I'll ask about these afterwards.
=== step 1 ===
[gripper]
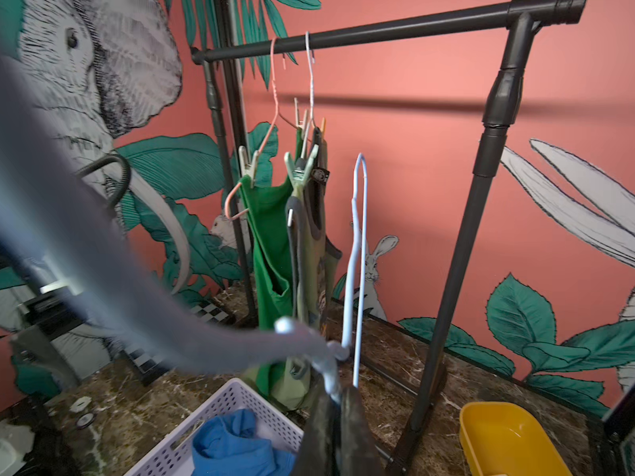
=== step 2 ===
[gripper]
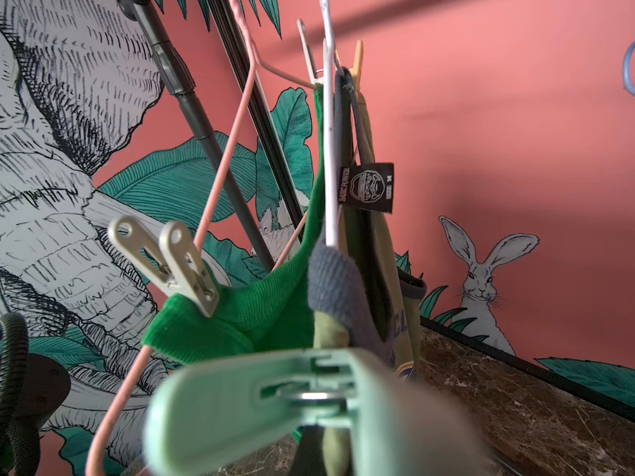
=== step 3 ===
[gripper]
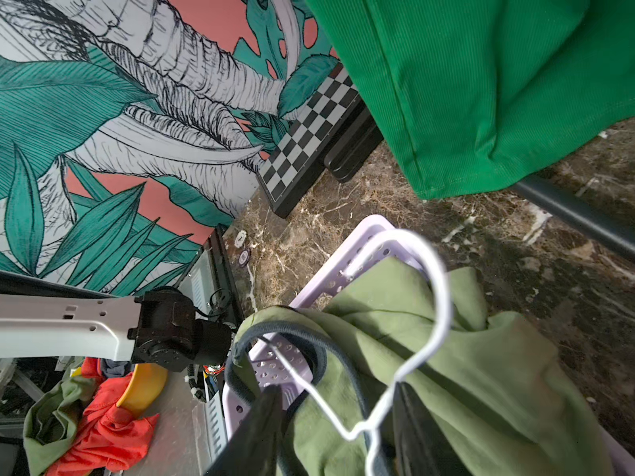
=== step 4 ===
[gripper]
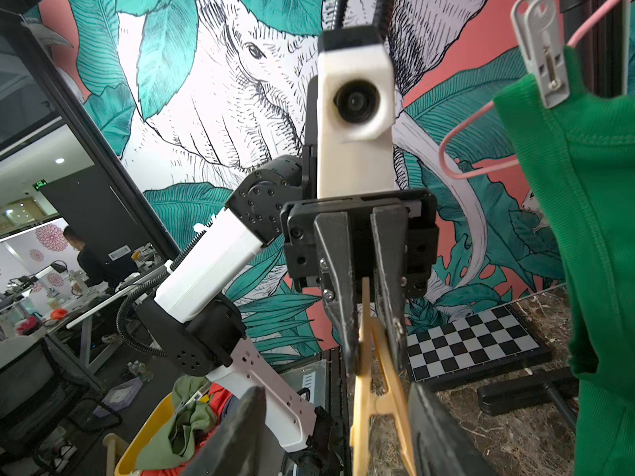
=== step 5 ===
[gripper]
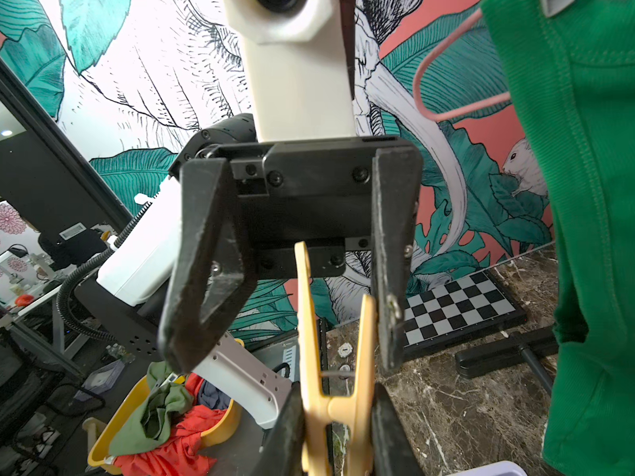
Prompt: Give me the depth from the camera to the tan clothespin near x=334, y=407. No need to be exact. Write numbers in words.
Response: seventy-five millimetres

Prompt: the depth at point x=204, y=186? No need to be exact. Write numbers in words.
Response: one hundred seven millimetres

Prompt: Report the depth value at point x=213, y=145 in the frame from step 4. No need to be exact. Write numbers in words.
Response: five hundred ninety-eight millimetres

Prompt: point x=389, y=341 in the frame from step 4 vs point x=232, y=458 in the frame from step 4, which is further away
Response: point x=389, y=341 in the frame from step 4

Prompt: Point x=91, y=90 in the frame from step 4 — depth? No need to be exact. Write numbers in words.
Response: five hundred seventy-seven millimetres

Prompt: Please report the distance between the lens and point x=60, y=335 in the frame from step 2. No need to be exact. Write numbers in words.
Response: five hundred thirty-one millimetres

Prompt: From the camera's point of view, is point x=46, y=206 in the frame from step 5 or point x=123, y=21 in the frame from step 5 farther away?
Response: point x=46, y=206 in the frame from step 5

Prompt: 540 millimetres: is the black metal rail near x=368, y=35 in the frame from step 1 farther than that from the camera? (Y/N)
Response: N

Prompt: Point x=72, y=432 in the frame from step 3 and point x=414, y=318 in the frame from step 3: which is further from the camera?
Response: point x=72, y=432 in the frame from step 3

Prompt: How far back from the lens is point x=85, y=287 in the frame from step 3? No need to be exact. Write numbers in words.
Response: six hundred thirty-nine millimetres

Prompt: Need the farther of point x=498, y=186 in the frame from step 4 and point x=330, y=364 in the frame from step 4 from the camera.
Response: point x=330, y=364 in the frame from step 4

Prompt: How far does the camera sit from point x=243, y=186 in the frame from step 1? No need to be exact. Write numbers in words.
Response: three hundred eighty-seven millimetres

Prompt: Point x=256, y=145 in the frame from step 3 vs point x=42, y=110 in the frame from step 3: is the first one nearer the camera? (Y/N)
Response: N

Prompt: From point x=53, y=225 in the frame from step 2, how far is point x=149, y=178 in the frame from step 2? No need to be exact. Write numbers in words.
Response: one hundred sixty-nine millimetres

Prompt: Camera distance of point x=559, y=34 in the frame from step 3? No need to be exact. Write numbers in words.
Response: one hundred fifty-nine millimetres

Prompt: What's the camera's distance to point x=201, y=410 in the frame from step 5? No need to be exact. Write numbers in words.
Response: five hundred eighty-four millimetres

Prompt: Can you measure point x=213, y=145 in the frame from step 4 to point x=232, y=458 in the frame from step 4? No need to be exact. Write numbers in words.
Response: six hundred fifteen millimetres

